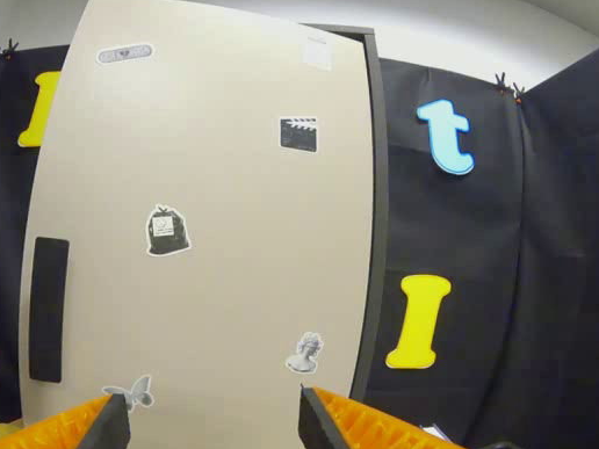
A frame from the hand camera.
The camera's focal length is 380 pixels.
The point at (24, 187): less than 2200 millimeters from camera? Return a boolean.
true
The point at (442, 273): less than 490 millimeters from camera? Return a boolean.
false
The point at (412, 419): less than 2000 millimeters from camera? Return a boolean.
true
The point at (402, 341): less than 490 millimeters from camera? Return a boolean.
false
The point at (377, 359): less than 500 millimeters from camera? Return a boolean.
false
